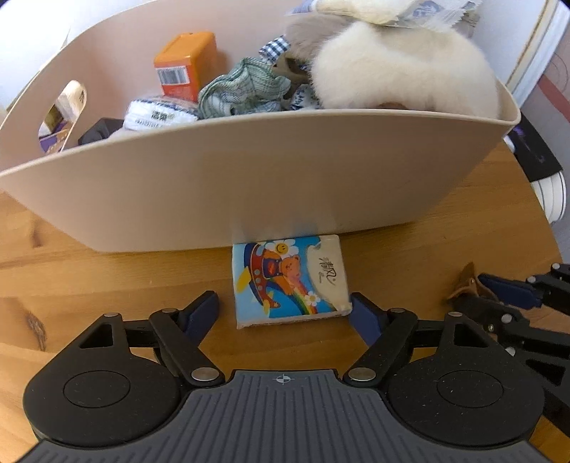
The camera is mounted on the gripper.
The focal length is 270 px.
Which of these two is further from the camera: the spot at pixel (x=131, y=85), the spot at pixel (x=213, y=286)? The spot at pixel (x=131, y=85)
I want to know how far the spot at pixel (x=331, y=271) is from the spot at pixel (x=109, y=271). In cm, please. 16.9cm
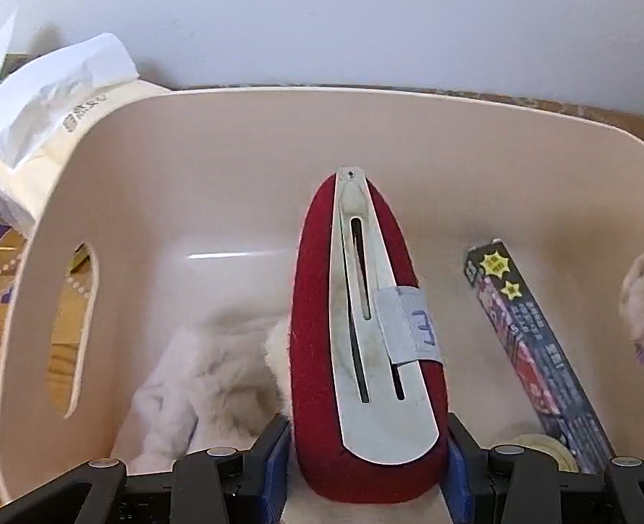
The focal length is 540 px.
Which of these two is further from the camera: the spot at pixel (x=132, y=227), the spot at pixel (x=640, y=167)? The spot at pixel (x=132, y=227)
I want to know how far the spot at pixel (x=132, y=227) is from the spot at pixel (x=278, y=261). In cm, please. 8.8cm
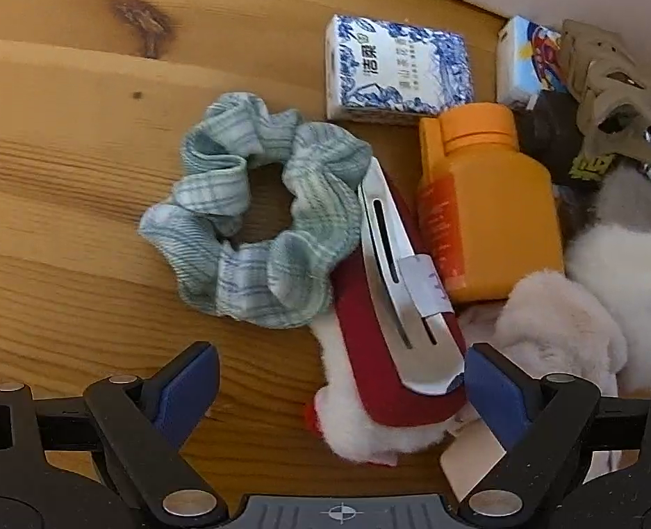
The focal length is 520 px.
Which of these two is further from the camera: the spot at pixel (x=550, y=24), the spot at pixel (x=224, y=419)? The spot at pixel (x=550, y=24)
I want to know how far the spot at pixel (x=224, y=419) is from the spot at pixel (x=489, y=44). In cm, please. 21.2cm
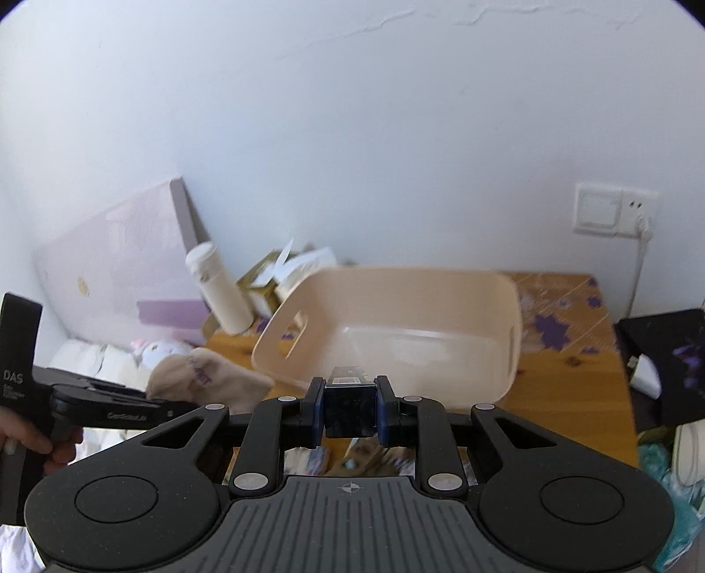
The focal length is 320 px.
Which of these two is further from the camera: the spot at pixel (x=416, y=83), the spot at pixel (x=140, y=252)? The spot at pixel (x=140, y=252)
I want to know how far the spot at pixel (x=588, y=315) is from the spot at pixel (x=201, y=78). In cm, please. 79.2cm
